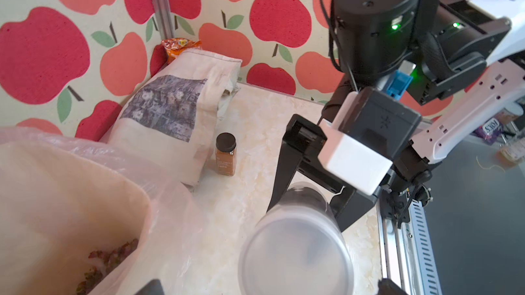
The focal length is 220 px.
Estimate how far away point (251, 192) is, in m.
0.532
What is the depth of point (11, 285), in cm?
27.9
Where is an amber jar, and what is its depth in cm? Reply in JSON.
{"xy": [224, 142], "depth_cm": 47.2}
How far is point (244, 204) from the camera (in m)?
0.511
